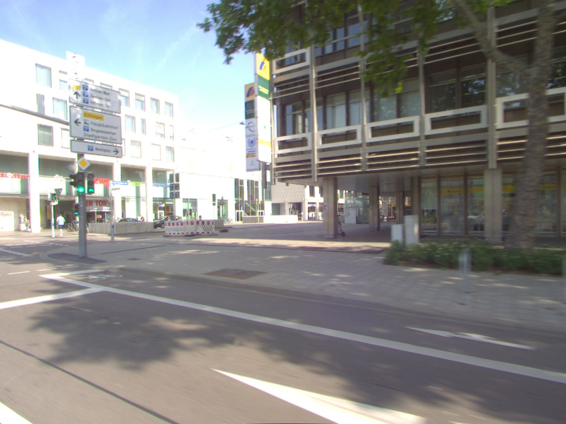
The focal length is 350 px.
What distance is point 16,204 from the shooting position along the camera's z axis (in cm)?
4618

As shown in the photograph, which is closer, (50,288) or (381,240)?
(50,288)

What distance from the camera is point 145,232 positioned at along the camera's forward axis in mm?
30454

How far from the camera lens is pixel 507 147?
1361 cm

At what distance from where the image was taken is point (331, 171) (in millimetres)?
16637

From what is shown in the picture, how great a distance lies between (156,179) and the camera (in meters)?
59.5

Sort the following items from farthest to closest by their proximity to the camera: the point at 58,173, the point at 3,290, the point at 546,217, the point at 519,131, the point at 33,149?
the point at 58,173 > the point at 33,149 > the point at 546,217 > the point at 519,131 > the point at 3,290

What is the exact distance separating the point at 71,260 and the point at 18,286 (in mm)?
4923

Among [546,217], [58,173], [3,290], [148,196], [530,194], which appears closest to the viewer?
[3,290]

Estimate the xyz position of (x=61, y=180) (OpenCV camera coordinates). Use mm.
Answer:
(-28317, -3920, 45003)

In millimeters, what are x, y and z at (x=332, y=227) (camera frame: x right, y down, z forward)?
(2603, 771, 18088)

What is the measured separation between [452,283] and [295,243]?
9.76 meters

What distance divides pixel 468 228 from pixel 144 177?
52.1m

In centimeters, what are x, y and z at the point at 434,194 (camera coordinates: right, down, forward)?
(799, -88, 1818)

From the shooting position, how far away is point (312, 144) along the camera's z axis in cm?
1694

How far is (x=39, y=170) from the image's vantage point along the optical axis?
43.0 metres

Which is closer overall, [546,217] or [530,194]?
[530,194]

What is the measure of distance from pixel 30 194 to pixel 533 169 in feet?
175

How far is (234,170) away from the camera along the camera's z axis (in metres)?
74.7

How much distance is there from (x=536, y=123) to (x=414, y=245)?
14.1 ft

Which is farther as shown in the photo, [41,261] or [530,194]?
[41,261]

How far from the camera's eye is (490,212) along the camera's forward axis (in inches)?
560

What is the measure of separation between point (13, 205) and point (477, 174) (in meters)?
53.2
